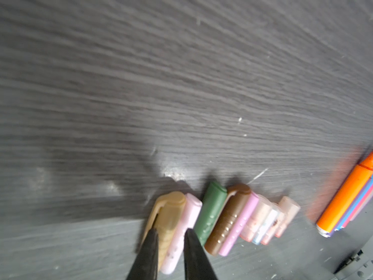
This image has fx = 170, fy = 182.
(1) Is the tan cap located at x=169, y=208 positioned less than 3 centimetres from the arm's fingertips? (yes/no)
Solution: yes
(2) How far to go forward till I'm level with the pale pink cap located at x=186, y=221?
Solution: 1 centimetre
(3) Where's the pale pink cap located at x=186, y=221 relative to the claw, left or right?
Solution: right
